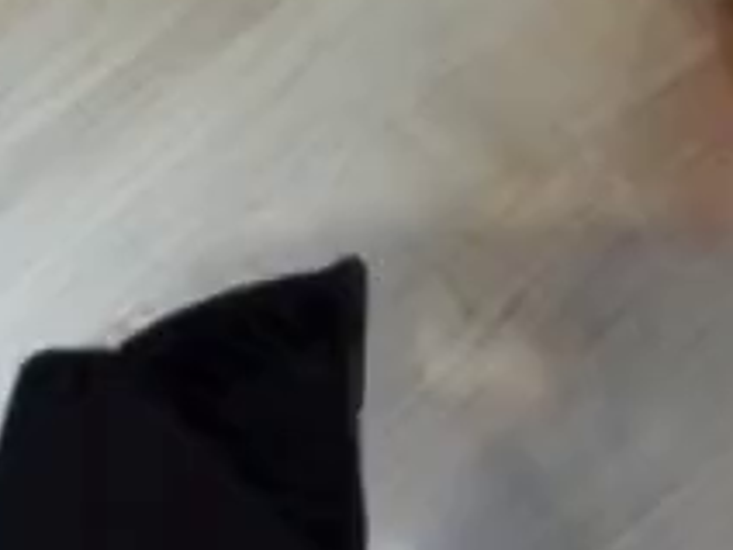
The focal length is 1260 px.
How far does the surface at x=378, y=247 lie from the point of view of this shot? 36.4 cm.
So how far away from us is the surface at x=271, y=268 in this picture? 36.5 cm.
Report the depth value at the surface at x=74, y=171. 37.4 cm.
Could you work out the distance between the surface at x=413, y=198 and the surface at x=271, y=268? 4.6 cm.
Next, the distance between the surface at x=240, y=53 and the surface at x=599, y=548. 17.6 cm.
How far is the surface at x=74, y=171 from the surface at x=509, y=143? 12.9 cm.
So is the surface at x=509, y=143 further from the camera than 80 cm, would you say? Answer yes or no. No.
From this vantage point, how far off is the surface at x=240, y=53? 37.4 cm.
